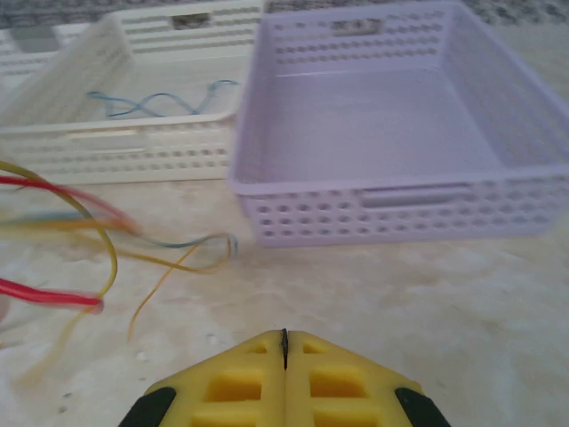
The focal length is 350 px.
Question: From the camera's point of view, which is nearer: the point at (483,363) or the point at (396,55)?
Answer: That would be the point at (483,363).

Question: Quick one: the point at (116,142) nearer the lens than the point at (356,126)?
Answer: Yes

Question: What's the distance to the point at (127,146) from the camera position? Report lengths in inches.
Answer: 13.0 inches from the camera.

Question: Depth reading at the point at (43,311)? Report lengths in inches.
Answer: The depth is 10.9 inches.

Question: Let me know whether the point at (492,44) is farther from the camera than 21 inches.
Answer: No

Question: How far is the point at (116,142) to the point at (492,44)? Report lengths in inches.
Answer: It's about 15.1 inches.

